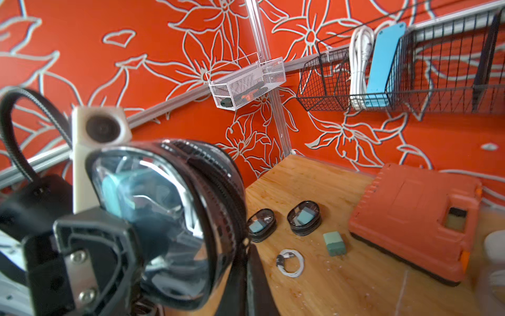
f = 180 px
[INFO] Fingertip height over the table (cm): 37
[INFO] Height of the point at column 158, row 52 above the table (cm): 56
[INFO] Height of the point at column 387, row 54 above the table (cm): 37
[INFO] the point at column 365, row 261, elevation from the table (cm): 0
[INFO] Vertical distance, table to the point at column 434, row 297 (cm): 0
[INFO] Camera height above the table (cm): 45
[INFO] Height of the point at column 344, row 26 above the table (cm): 44
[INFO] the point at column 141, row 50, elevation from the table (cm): 58
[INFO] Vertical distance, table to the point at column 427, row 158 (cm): 8
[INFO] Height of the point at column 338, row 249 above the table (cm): 2
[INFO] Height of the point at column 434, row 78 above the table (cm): 28
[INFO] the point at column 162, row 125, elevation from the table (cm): 37
